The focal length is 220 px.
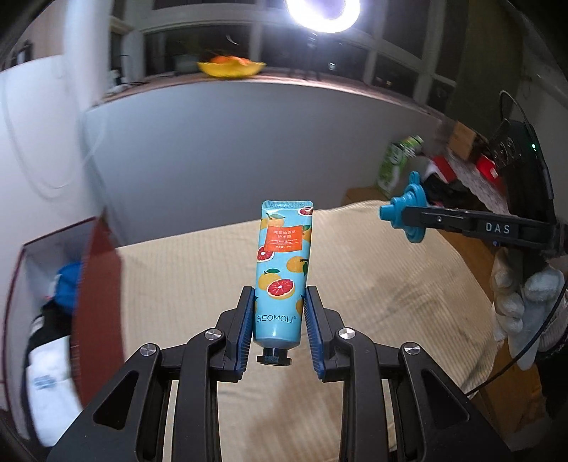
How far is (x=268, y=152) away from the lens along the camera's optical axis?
68.4 cm

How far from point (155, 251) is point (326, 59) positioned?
154.6 centimetres

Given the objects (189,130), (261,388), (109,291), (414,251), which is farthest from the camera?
(189,130)

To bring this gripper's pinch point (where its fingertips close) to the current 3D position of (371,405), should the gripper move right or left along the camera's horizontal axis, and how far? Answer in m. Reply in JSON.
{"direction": "right", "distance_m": 0.024}

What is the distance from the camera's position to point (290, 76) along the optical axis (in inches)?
24.96

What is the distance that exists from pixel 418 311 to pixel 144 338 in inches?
15.57

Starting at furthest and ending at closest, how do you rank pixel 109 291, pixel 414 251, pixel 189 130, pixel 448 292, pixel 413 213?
pixel 189 130, pixel 414 251, pixel 448 292, pixel 109 291, pixel 413 213

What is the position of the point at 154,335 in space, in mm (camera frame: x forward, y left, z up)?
(226, 160, -128)

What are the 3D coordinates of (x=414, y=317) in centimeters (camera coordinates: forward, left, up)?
(27.3, -20.6, -12.5)

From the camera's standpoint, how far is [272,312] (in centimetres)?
10.1

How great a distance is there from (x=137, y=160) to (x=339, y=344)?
0.688m

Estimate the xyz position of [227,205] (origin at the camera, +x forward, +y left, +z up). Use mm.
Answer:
(777, 189, 108)

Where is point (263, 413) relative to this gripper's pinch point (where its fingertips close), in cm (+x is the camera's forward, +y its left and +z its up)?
(5.0, 1.7, -15.9)

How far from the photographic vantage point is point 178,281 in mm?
285

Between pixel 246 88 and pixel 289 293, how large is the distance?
1.973ft

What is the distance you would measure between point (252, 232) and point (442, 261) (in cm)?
38.4

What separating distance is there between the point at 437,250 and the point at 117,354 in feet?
1.919

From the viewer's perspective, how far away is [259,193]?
2.602 ft

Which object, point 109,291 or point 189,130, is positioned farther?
point 189,130

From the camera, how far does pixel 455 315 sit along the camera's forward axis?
0.896ft

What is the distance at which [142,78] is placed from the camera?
802mm

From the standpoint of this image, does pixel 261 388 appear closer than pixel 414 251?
Yes

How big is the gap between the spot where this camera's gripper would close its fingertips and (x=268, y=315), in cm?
3.1

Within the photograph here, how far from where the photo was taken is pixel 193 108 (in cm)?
49.3

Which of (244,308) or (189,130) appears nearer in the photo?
(244,308)

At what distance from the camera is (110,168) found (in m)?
0.495

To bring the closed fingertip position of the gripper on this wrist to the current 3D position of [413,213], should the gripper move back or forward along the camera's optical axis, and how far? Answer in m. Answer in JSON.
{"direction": "forward", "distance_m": 0.045}
